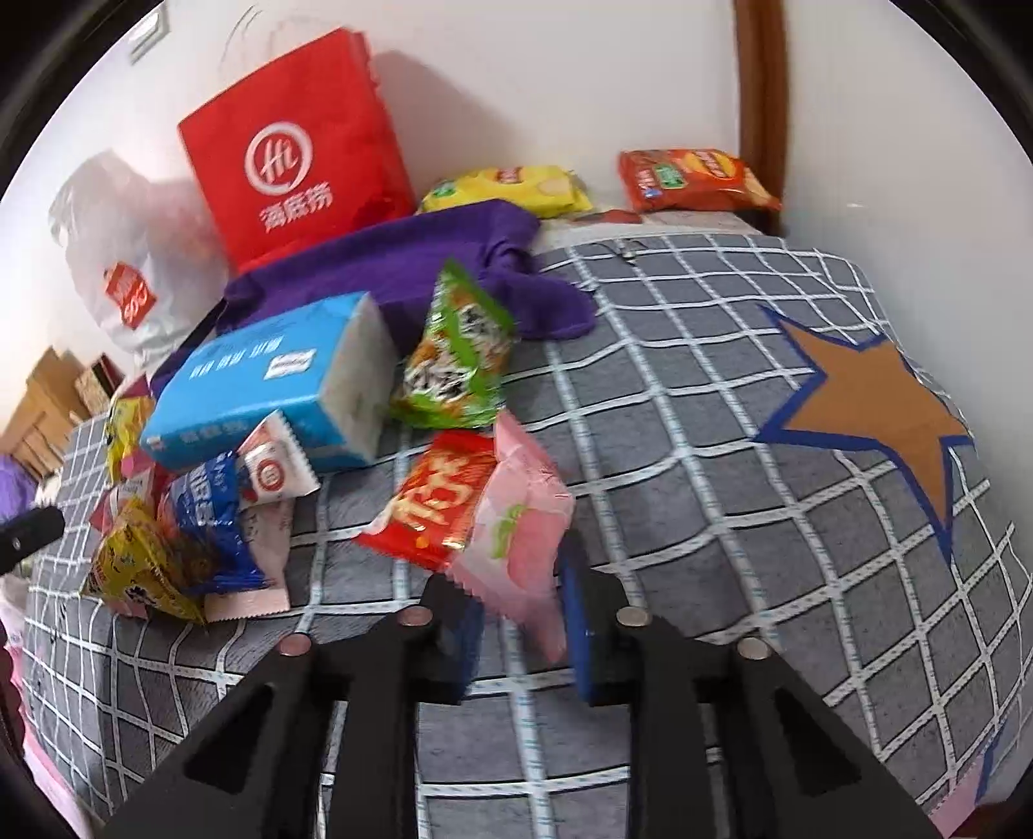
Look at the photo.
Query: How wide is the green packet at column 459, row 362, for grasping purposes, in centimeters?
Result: 4.2
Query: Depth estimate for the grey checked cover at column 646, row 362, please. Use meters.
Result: 0.201
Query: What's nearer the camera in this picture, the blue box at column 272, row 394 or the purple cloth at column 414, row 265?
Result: blue box
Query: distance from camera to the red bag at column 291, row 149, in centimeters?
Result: 27.5
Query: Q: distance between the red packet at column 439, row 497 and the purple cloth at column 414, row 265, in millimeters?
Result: 263
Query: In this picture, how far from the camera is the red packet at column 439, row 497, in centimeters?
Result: 14.3
